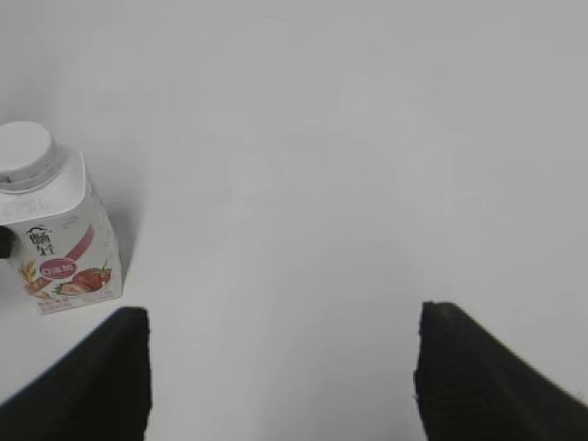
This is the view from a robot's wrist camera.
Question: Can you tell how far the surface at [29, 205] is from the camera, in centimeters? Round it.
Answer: approx. 31 centimeters

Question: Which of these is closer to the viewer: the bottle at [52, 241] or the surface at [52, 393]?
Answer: the surface at [52, 393]

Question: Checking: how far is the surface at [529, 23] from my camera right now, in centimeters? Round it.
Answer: approx. 57 centimeters

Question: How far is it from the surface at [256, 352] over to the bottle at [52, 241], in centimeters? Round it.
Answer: approx. 14 centimeters

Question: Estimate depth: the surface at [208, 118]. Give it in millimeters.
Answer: approx. 497 millimeters

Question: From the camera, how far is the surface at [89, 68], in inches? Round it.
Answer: approx. 21 inches

